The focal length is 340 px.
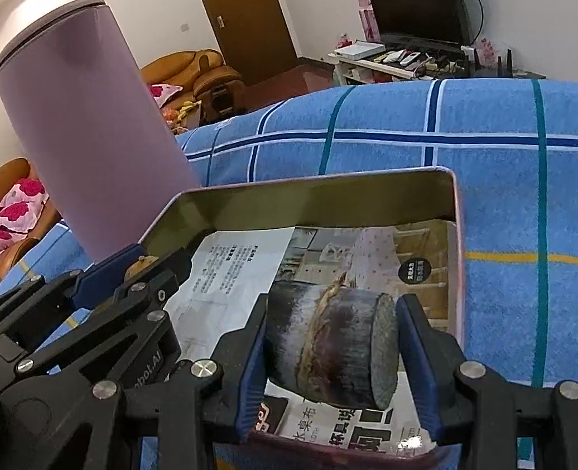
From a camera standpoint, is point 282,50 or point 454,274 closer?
point 454,274

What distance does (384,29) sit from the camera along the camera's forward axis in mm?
1755

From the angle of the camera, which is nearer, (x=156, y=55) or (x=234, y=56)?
(x=156, y=55)

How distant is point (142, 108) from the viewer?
0.255 metres

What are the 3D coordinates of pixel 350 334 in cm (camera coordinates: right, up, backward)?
(1.6, -2.7, -8.9)

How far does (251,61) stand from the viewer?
385.7 centimetres

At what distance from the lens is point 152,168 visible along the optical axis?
26.7cm

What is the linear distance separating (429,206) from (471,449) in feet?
0.542

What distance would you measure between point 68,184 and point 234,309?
0.554ft

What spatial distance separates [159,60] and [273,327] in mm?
3994

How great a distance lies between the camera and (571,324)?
0.118 meters

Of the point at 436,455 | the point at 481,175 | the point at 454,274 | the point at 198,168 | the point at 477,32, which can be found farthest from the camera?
the point at 477,32

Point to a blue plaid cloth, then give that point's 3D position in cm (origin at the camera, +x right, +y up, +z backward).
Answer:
[554,166], at (16.3, 4.1, -16.2)

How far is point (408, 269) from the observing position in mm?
188

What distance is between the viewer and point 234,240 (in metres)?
0.265

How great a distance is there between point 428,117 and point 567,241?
0.421 ft

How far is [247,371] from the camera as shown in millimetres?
80

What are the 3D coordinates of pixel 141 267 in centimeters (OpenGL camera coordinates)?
(-8.3, -1.9, -18.1)

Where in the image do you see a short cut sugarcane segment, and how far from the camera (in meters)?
(331, 347), 0.089 meters
